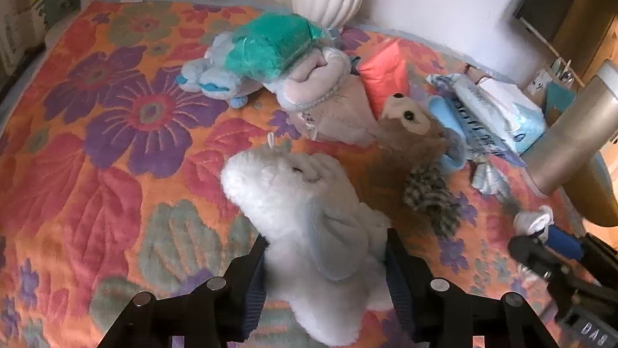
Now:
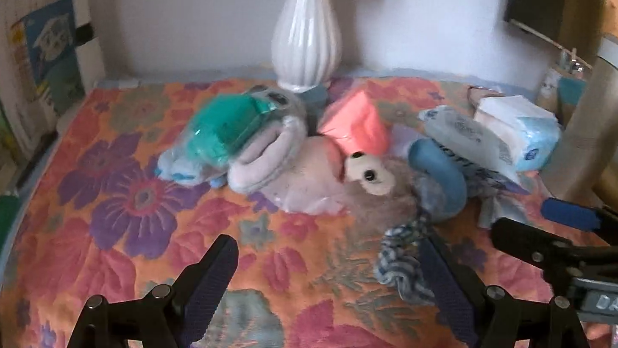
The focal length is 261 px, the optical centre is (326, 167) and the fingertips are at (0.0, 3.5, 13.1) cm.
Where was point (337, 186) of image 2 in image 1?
[373, 121]
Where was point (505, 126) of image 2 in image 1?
[502, 107]
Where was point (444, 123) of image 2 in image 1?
[466, 88]
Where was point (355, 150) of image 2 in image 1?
[392, 91]
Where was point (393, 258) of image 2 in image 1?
[425, 191]
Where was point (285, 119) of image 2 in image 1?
[326, 50]
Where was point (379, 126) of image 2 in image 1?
[405, 76]
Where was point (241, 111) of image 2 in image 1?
[298, 30]
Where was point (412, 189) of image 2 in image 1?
[443, 135]
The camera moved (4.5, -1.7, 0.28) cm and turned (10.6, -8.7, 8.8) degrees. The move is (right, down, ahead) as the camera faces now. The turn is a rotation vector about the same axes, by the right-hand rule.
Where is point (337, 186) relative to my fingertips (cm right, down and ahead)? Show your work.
Match in image 1: (373, 121)
Lens distortion: small
With the camera's turn undone = (373, 121) rotated by (-10.6, 8.7, -8.8) degrees = (410, 159)
Parallax in x = 410 - 337 = 73 px
Pixels from centre = 410 - 326 = 84 px
Depth = (focal length * move right - pixels from centre * move ahead) / parallax = (261 * 4.5 - 84 * 0.28) / 73 = (1174.5 - 23.52) / 73 = 1150.98 / 73 = 15.8 cm
Right of the camera = (x - centre x) * depth / focal length = (337 - 326) * 15.8 / 261 = 0.7 cm
Down from the camera = (y - centre y) * depth / focal length = (186 - 167) * 15.8 / 261 = 1.2 cm
Offset = (right, down, depth) - fingertips = (0.7, 1.2, 15.8) - (0.0, 3.5, 13.1) = (0.7, -2.3, 2.7) cm
Would the fingertips close on that exact spot? no
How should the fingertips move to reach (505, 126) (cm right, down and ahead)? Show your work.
Match in image 1: (502, 107)
Lens distortion: too large to triangulate
Depth by eye ~ 23.7 cm
Right of the camera ~ 19.7 cm
Down from the camera ~ -4.5 cm
Offset = (right, down, depth) - fingertips = (19.7, -4.5, 23.7) - (0.0, 3.5, 13.1) = (19.7, -8.0, 10.6) cm
Would the fingertips close on that exact spot? no
